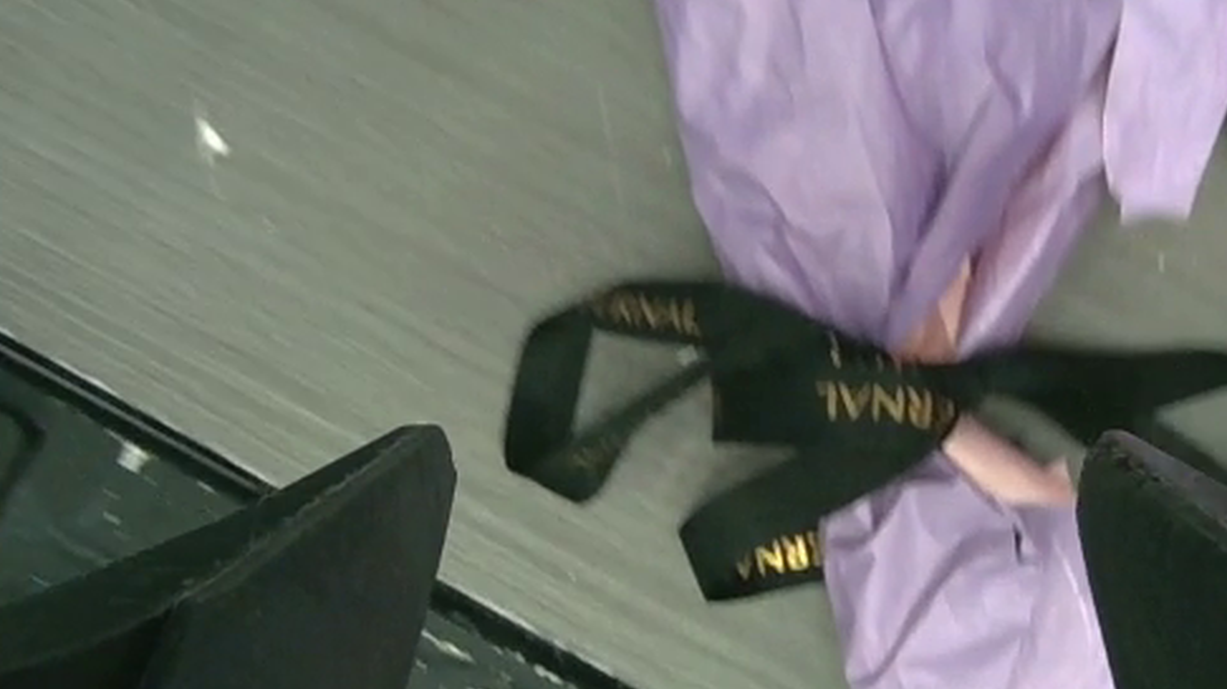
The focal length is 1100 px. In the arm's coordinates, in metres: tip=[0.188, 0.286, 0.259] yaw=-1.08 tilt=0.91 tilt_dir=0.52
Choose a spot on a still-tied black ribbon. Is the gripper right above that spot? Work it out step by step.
Still-tied black ribbon: pixel (816, 392)
Where the gripper would land: (786, 404)
Offset right in the picture: about 0.009 m
Offset up in the picture: about 0.003 m
Picture right, in the arm's axes = (cos(yaw), sin(yaw)) = (cos(-1.08), sin(-1.08)) = (0.471, -0.882)
Picture up, in the arm's axes = (-sin(yaw), cos(yaw)) = (0.882, 0.471)
Move = offset right * picture right + offset up * picture up = 0.009 * (0.471, -0.882) + 0.003 * (0.882, 0.471) = (0.007, -0.007) m
Goal = tip + move = (0.188, 0.286) + (0.007, -0.007) = (0.195, 0.279) m
Length of the move = sqrt(0.007^2 + (-0.007)^2) = 0.010 m
Lined up (within 0.02 m)? 0.010 < 0.02, so yes
